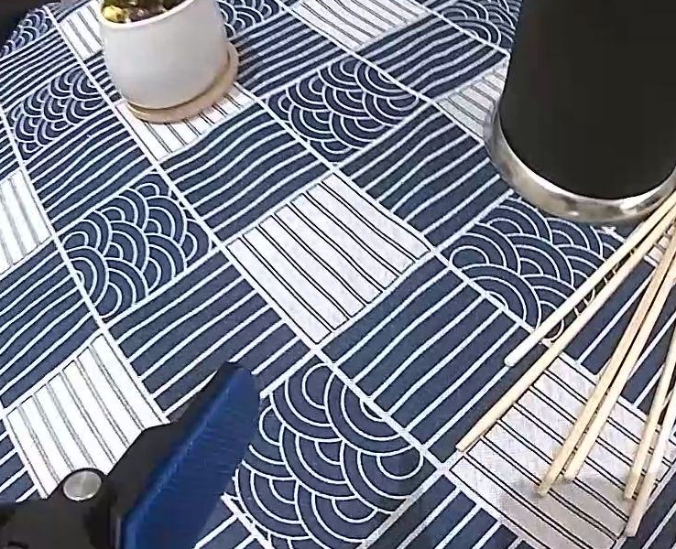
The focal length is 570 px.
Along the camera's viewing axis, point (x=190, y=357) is 26 cm out.
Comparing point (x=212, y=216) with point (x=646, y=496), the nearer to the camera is point (x=646, y=496).
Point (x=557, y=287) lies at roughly 26 cm from the camera.
